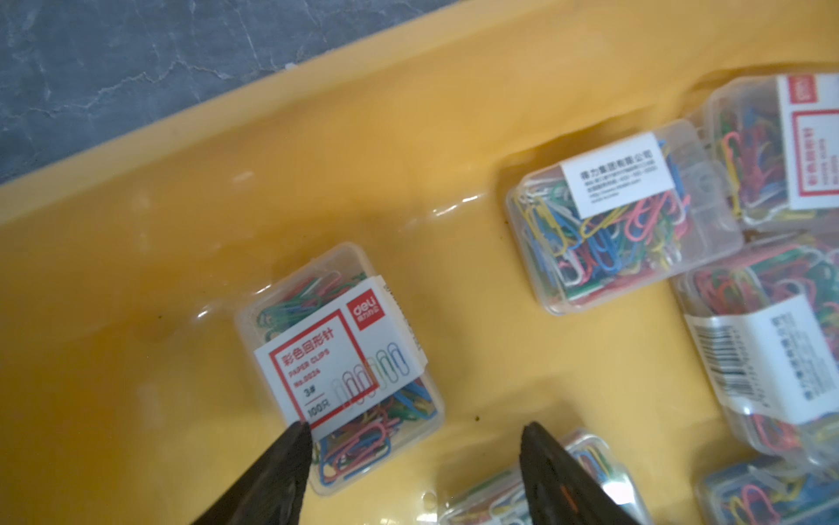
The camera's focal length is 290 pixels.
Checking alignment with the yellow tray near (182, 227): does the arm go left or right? Left.
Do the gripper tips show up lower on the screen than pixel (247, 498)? No.
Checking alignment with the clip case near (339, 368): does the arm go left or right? Left.
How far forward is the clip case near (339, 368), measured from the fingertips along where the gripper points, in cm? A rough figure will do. 1 centimetre.
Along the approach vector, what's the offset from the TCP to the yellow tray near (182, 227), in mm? 16 millimetres.
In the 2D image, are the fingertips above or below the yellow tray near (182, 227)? In the 2D image, the fingertips are below the yellow tray near (182, 227).
